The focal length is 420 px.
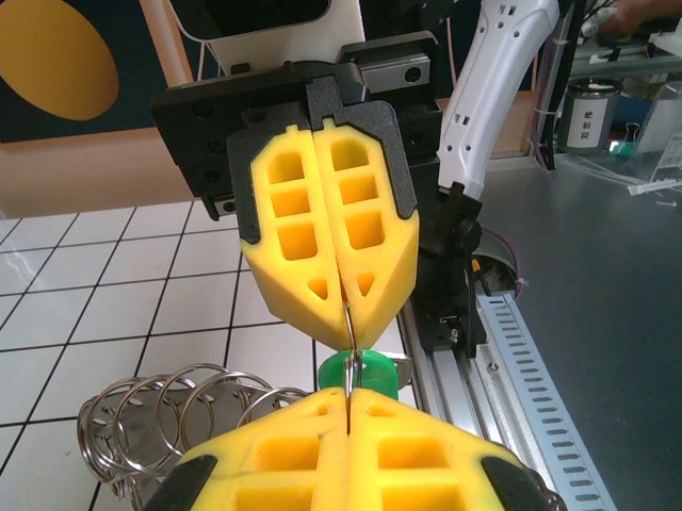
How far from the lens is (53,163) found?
2.406 feet

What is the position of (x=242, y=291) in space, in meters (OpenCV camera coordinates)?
(-0.126, 0.044, 0.552)

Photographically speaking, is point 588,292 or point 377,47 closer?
point 377,47

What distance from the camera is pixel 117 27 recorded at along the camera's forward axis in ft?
1.995

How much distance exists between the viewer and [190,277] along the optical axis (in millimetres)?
579

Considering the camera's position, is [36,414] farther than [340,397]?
Yes

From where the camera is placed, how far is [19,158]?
725 mm

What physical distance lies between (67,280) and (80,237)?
10.3 cm

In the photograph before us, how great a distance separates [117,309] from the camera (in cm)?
54.3

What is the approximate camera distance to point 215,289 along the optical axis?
557 mm

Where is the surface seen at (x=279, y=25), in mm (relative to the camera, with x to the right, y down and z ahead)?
(-19, -75, 134)

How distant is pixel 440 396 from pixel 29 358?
0.473m

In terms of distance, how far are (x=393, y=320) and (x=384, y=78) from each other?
371 millimetres

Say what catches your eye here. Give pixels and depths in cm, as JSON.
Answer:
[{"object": "green key", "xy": [375, 373], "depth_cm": 11.1}]

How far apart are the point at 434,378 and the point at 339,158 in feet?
1.184

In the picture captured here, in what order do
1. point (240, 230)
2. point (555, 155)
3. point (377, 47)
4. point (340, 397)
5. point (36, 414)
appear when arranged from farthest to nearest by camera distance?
point (555, 155) → point (36, 414) → point (377, 47) → point (240, 230) → point (340, 397)

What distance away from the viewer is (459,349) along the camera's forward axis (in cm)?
45.8

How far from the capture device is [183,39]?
0.625m
